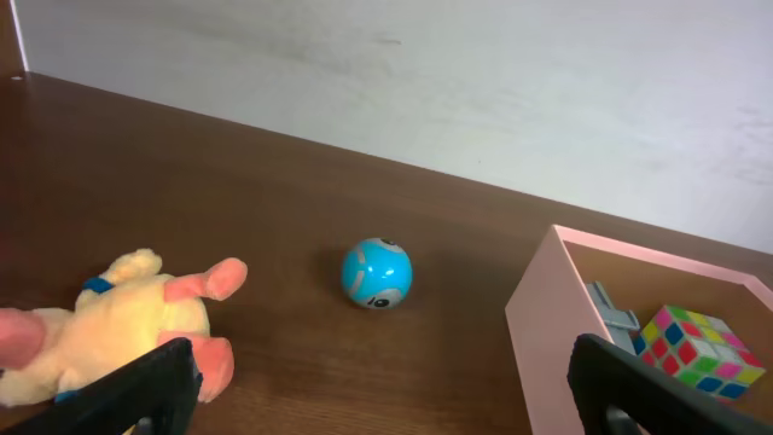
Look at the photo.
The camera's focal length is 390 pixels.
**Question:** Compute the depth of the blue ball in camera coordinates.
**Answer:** The depth is 310 mm.

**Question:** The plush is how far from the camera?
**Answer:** About 203 mm from the camera.

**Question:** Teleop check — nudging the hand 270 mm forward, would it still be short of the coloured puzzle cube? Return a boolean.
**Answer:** false

